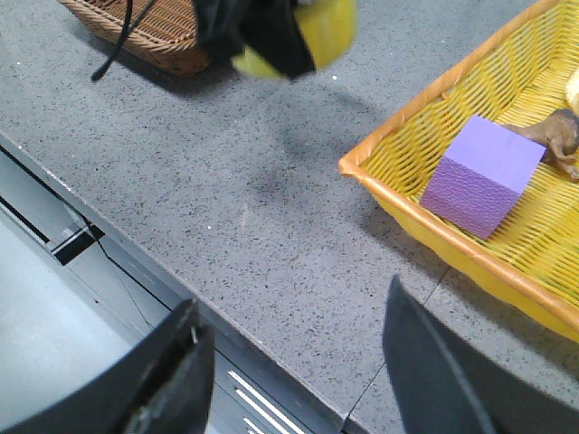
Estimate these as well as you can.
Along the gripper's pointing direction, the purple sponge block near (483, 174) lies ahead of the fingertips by 209 millimeters.
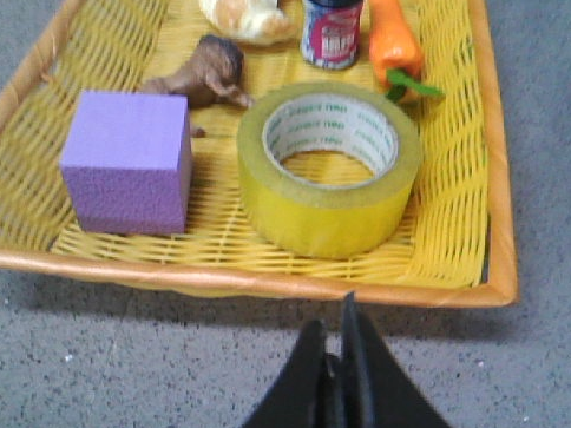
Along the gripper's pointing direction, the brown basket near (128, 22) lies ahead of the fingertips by 372 millimeters.
